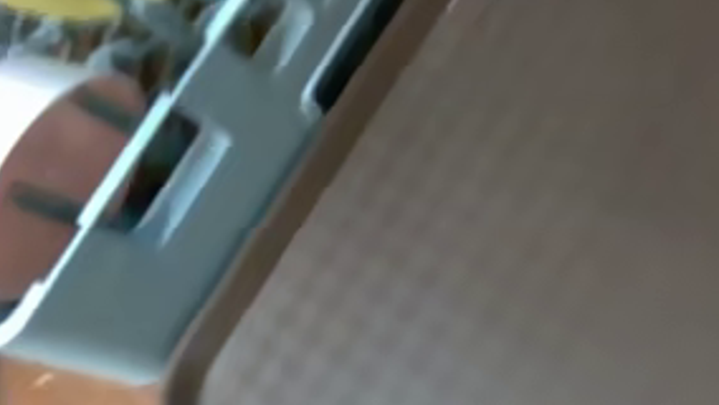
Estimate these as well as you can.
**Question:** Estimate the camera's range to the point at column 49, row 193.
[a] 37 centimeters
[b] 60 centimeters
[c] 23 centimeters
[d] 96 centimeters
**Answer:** a

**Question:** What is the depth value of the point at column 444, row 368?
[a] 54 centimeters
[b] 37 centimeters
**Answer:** b

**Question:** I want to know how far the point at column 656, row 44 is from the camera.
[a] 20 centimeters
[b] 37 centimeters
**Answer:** b

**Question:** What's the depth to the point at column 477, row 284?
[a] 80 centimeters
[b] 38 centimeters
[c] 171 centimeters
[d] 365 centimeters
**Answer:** b

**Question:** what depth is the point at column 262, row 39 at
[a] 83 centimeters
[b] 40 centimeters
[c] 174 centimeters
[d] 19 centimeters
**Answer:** b

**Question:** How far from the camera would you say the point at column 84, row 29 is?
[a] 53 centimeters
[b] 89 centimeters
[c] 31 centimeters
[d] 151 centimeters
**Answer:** a

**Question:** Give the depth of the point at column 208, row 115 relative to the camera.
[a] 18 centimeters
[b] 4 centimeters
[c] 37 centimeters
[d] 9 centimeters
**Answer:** c

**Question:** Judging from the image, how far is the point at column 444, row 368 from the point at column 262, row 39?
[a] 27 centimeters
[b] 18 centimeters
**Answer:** b

